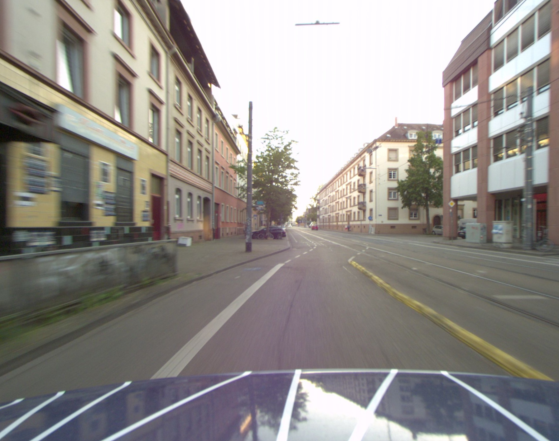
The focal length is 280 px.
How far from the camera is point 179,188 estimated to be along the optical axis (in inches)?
701

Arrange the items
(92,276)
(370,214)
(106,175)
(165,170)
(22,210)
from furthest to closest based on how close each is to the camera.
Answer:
(370,214) > (165,170) > (106,175) > (22,210) > (92,276)

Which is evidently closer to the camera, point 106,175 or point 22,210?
point 22,210

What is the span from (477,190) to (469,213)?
28.2m

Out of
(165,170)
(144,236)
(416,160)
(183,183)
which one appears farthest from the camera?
(416,160)

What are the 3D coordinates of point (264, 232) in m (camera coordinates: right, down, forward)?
(-1.47, 1.37, 30.90)

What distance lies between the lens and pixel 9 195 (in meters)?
7.14

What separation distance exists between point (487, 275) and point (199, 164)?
65.3 feet

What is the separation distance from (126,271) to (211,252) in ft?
30.0

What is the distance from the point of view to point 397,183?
44.6m

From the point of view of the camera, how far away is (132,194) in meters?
12.5

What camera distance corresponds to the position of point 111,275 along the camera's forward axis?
570cm

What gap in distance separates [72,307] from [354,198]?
59370 mm

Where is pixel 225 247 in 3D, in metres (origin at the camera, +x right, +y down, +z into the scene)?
(-3.48, 1.83, 19.24)

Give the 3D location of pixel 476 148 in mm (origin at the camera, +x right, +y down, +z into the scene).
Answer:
(16590, -5983, 22763)

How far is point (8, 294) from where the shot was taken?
3843 millimetres

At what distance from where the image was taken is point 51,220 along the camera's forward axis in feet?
27.2

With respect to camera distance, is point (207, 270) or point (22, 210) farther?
point (207, 270)

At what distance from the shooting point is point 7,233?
700cm

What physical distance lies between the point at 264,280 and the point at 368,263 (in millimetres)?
4744

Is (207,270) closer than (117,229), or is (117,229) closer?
(207,270)

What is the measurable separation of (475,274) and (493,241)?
49.9ft

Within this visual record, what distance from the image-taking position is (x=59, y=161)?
868 centimetres
